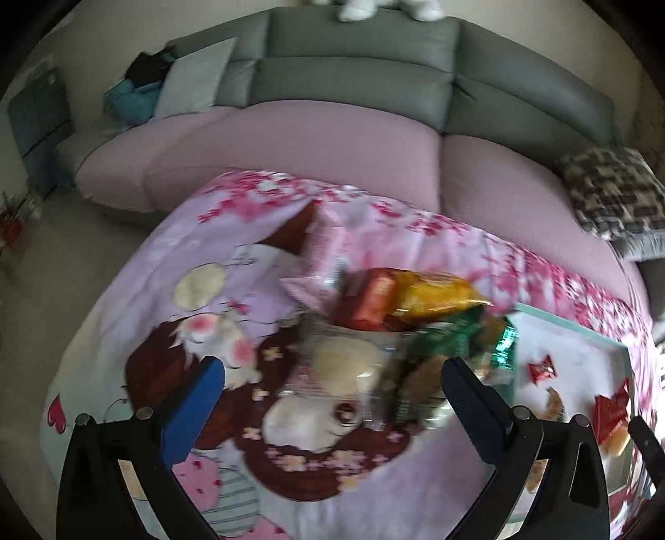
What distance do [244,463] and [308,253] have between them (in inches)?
7.79

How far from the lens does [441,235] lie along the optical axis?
317mm

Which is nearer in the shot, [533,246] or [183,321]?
[183,321]

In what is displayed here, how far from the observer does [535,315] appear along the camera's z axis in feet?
0.74

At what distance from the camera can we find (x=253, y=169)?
441 mm

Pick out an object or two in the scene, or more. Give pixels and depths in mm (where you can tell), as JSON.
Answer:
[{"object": "cartoon-print cloth", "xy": [175, 258], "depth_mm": 274}, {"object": "clear-wrapped bun", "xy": [341, 366]}]

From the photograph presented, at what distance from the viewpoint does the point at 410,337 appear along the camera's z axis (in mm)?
202

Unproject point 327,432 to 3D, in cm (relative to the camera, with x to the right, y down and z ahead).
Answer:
(-0.3, 12.1, 18.6)

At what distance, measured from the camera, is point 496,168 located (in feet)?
1.58

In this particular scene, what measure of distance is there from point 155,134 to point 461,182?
100.6 cm

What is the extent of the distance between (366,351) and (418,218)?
0.748ft

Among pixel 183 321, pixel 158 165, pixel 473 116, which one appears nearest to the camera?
pixel 183 321

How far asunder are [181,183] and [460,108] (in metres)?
0.88

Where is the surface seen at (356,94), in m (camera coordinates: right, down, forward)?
(0.085, -0.646, 0.681)

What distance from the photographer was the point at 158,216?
63.0 cm

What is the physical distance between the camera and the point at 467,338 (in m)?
0.19

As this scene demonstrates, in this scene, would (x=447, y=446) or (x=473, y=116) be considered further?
(x=473, y=116)

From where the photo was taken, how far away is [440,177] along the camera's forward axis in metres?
0.50
